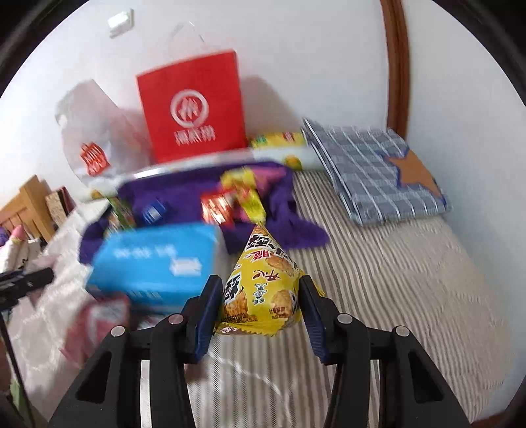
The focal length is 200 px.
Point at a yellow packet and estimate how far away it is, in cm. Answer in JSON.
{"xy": [260, 291], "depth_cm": 9.1}
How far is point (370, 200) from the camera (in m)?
0.268
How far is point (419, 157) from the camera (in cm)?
42.1
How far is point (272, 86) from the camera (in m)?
0.427
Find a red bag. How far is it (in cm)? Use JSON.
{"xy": [190, 100], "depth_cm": 34.9}
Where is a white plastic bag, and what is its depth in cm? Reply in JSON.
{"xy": [103, 146], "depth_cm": 35.0}
